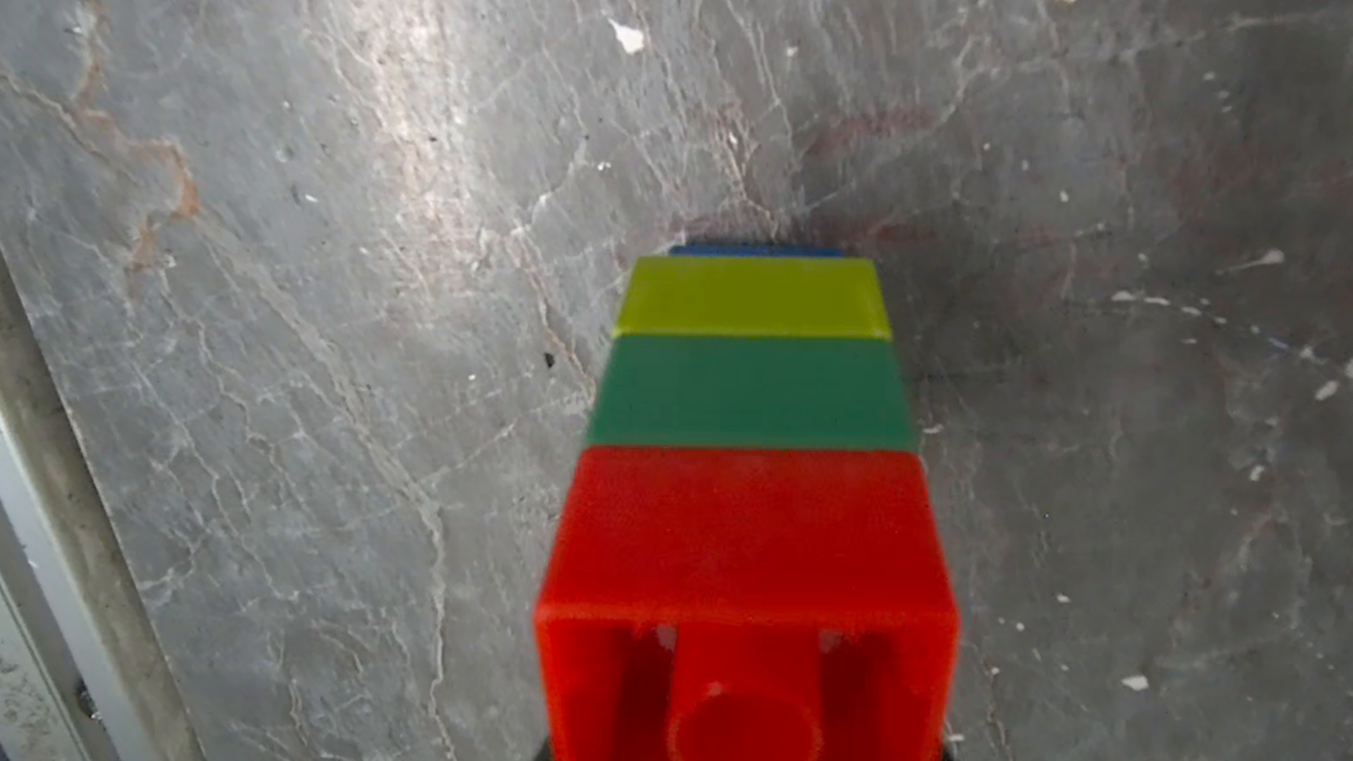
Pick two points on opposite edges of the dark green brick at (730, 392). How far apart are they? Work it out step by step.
Physical size: about 2.9 cm
Edge pixels: (599, 390), (903, 395)
Size in the image = sqrt((903 - 599)^2 + (395 - 390)^2) = 304 px
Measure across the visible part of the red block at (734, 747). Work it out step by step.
Physical size: about 2.9 cm
Edge pixels: (554, 747), (939, 747)
Size in the image = 939 - 554 = 385 px
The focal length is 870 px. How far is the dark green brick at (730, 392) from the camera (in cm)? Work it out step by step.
Depth = focal length * physical size / size in the image = 870 * 2.9 / 304 = 8.3 cm
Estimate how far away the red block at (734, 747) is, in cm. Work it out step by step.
Depth = focal length * physical size / size in the image = 870 * 2.9 / 385 = 6.6 cm
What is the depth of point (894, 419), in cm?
8.1
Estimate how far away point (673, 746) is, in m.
0.066
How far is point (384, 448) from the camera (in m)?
0.181
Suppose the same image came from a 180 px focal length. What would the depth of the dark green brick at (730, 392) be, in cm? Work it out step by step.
Depth = focal length * physical size / size in the image = 180 * 2.9 / 304 = 1.7 cm
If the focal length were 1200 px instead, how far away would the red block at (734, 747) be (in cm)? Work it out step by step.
Depth = focal length * physical size / size in the image = 1200 * 2.9 / 385 = 9.0 cm
